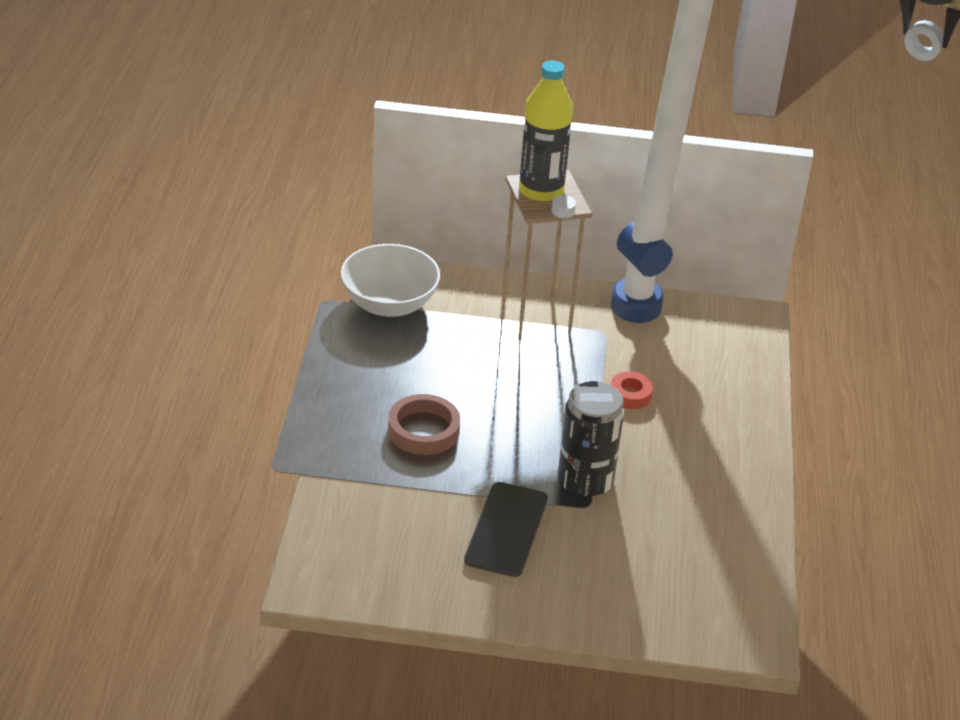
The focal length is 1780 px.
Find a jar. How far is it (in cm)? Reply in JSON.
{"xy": [590, 438], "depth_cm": 231.1}
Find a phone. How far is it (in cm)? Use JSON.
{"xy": [506, 529], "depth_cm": 231.5}
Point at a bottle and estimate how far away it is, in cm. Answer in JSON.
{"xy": [546, 136], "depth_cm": 245.3}
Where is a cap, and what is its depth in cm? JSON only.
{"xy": [563, 206], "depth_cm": 248.5}
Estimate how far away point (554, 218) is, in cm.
249.3
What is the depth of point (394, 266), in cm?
271.7
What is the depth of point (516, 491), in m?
2.37
